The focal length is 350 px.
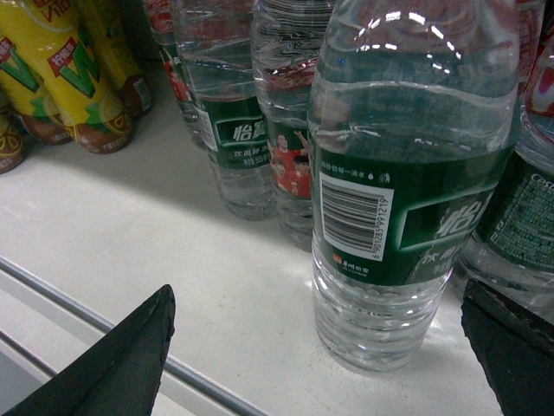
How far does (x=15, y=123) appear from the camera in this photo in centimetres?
38.3

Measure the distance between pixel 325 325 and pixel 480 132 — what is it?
0.125 metres

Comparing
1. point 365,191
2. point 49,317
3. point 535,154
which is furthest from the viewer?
point 49,317

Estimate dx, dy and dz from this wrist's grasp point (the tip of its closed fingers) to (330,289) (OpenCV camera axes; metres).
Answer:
(0.010, 0.007, 0.043)

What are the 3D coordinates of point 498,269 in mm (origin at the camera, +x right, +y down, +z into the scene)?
(114, 28, 183)

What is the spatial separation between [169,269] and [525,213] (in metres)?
0.234

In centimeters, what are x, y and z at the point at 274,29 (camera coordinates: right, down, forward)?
(-0.4, -8.6, 15.8)

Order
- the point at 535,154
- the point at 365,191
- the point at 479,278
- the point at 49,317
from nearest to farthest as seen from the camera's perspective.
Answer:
the point at 365,191, the point at 535,154, the point at 479,278, the point at 49,317

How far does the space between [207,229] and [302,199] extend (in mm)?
108

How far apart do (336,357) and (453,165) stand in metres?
0.149

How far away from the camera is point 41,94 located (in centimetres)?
37.0

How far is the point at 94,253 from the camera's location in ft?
0.952

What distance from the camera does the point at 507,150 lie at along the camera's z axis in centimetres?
9.4

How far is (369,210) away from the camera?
0.099m

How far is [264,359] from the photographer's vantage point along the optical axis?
8.47 inches

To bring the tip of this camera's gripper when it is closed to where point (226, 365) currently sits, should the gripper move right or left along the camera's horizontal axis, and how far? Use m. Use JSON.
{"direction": "left", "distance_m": 0.045}

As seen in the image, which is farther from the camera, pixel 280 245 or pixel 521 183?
pixel 280 245

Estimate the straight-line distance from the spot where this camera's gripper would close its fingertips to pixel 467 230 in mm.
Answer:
52

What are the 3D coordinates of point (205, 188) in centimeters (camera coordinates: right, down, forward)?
(-7.6, -2.7, 33.4)

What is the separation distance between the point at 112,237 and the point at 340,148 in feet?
0.888

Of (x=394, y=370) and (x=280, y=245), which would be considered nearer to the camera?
(x=394, y=370)

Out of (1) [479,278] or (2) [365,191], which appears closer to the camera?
(2) [365,191]

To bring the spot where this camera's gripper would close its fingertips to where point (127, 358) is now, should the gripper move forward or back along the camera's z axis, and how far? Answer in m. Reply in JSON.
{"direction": "back", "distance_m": 0.028}

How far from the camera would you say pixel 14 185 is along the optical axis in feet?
1.199

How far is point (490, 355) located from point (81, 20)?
39.9cm

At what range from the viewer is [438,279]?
0.123 m

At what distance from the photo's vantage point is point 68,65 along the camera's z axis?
0.315 metres
